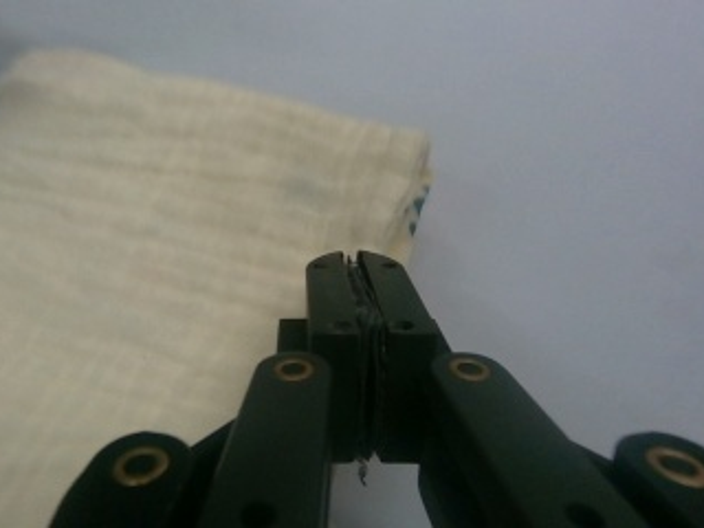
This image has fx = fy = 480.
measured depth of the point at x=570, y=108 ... 18.9 centimetres.
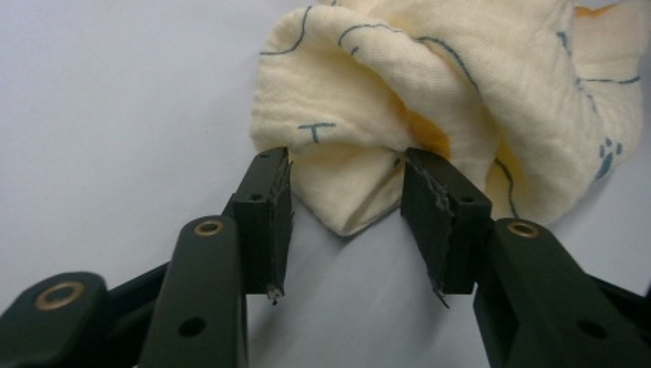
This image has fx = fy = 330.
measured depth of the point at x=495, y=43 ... 7.2 centimetres.
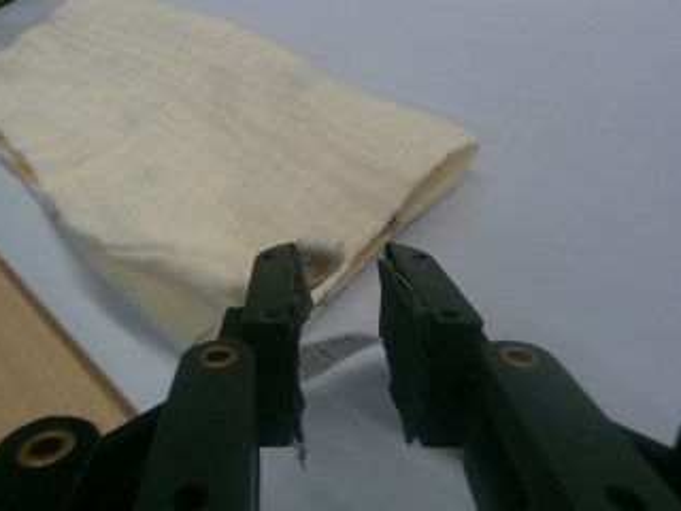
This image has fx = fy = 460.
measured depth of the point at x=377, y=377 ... 14.9 centimetres.
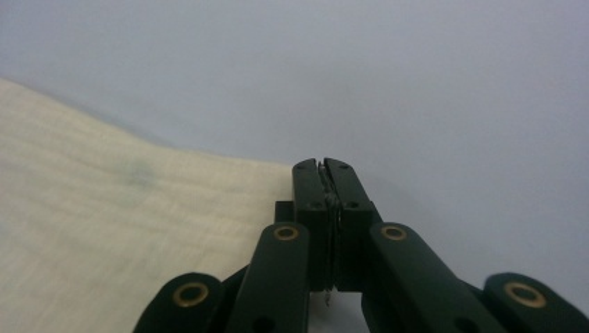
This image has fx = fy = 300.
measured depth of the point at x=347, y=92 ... 14.5 centimetres.
